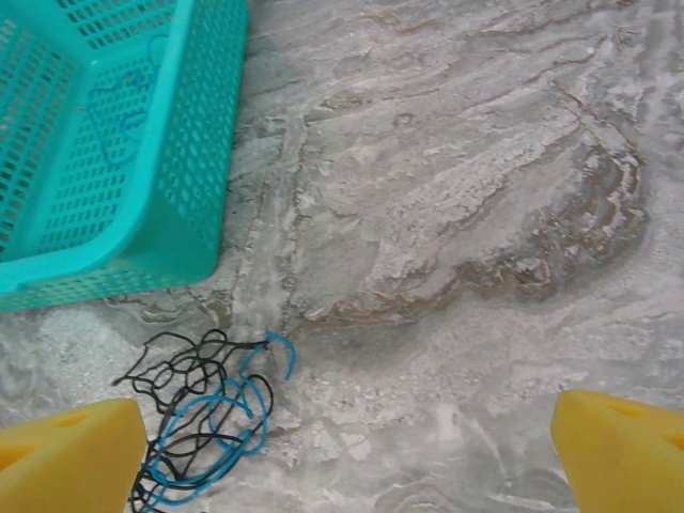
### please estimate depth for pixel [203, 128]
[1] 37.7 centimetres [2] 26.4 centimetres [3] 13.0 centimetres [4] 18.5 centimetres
[2] 26.4 centimetres

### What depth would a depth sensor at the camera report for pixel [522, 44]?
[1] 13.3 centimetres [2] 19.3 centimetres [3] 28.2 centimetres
[3] 28.2 centimetres

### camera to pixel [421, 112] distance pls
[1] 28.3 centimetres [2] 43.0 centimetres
[1] 28.3 centimetres

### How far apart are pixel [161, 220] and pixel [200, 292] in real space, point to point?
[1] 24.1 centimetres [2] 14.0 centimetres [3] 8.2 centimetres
[3] 8.2 centimetres

